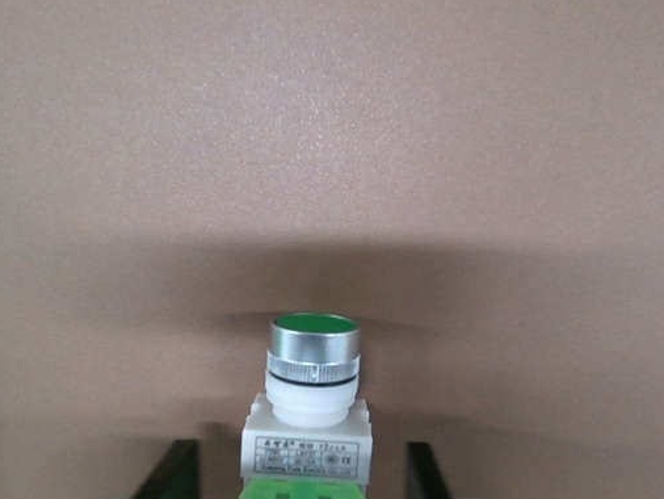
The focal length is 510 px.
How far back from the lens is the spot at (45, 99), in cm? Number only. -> 15.7
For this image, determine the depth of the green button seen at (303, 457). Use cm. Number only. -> 14.6
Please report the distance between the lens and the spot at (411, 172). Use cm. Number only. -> 16.0
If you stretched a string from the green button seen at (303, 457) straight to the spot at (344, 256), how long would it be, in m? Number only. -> 0.062
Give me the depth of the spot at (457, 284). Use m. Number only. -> 0.164
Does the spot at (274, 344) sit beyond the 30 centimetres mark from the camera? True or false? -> false
